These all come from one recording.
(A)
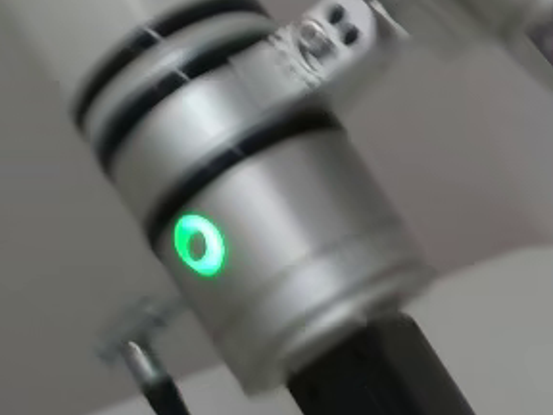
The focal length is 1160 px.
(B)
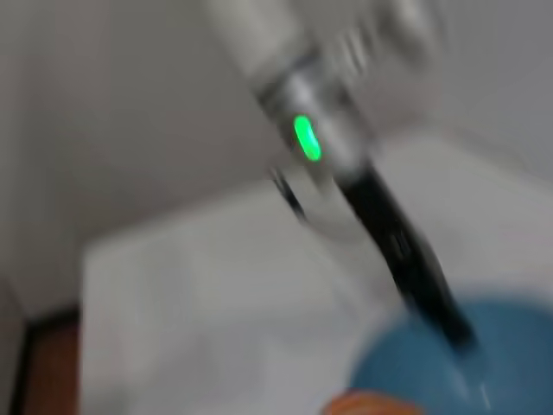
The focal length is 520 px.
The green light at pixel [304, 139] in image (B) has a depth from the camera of 35 centimeters.
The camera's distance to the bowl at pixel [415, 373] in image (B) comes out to 44 centimeters.
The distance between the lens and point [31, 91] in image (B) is 114 centimeters.
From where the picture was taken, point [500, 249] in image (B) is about 57 centimeters away.
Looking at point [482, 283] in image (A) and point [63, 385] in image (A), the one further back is point [63, 385] in image (A).
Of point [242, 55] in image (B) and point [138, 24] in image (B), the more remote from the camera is point [138, 24] in image (B).
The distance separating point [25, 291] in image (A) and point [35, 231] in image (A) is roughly 8 centimeters.
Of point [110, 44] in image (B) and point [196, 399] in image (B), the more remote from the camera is point [110, 44] in image (B).
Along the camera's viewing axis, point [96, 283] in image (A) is 130 centimeters out.
